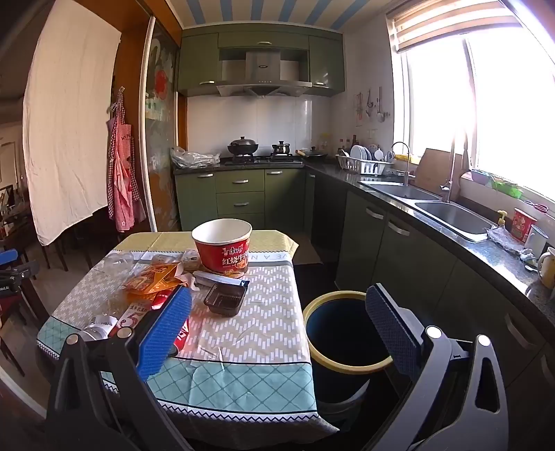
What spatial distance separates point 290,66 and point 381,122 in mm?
1325

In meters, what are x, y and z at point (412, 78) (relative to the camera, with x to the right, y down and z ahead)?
(1.123, -1.237, 1.147)

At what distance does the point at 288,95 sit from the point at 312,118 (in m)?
0.404

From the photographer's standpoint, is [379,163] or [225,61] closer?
[379,163]

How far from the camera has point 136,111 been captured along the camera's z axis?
111.1 centimetres

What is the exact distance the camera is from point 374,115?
157.5 centimetres

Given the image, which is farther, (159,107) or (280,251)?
(159,107)

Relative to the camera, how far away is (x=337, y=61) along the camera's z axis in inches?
67.40

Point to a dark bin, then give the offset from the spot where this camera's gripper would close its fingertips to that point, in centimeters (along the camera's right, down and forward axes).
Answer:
(341,327), offset (17.1, 21.9, 36.7)

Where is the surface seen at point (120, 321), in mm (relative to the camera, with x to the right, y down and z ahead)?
(-275, 164, 279)

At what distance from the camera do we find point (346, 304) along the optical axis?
1.605 ft

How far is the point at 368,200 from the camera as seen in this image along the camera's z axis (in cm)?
95.4

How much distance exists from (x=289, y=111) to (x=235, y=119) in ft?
2.088

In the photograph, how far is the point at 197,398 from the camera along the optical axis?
20.7 centimetres

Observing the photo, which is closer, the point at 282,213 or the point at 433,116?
the point at 433,116

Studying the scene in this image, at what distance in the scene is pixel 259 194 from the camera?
2059 mm

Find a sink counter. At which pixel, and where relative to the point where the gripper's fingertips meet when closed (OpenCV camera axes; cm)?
(446,211), offset (86.8, -12.9, 69.3)

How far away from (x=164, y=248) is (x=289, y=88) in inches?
80.80

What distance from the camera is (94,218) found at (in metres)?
1.328
